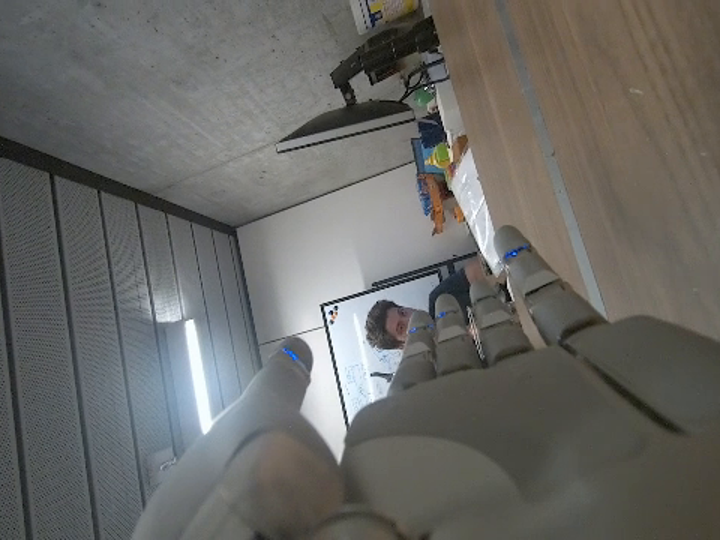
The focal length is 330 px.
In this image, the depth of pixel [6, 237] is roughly 125 cm.
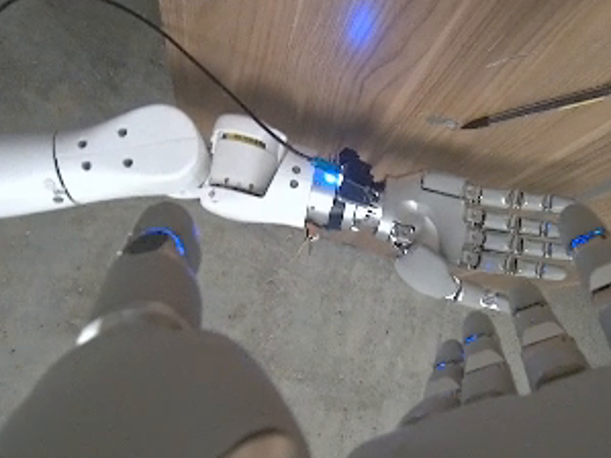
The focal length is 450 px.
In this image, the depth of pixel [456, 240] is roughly 45 cm.
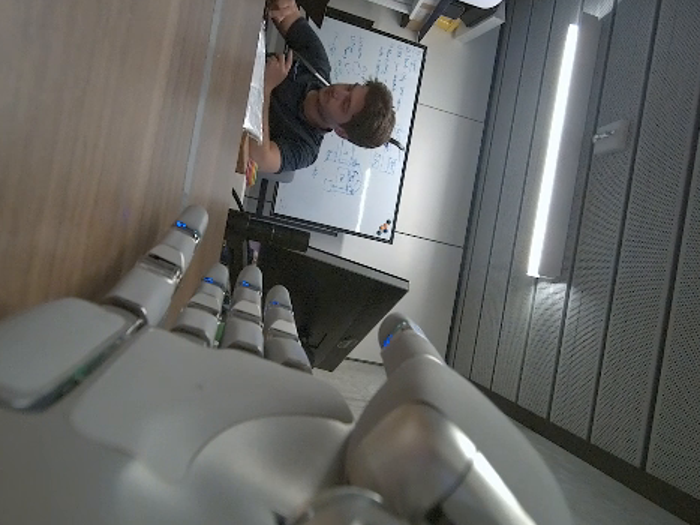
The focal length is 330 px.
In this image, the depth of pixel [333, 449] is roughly 6 cm.
